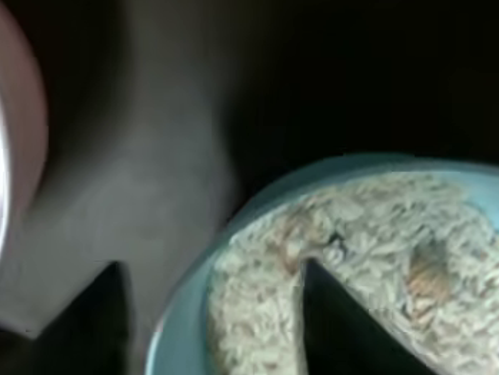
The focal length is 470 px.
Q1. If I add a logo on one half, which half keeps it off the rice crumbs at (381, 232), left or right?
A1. Left.

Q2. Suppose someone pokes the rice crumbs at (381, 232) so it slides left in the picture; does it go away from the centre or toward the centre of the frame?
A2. Toward the centre.

